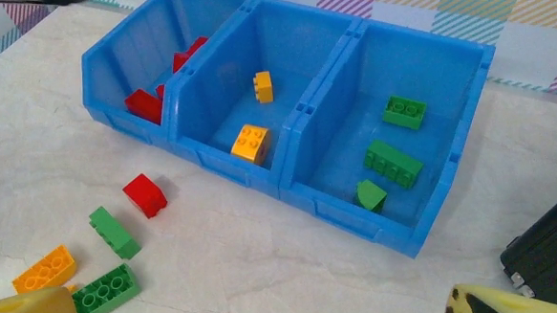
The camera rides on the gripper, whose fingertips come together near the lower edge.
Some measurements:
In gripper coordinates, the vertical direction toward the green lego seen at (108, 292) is down.
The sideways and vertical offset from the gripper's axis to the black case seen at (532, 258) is 9.5 inches to the right and 5.7 inches down.
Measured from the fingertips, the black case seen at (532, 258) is 13.3 inches away.
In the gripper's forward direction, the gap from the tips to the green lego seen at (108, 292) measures 8.8 inches.
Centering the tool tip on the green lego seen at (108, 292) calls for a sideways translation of 6.1 inches to the left.
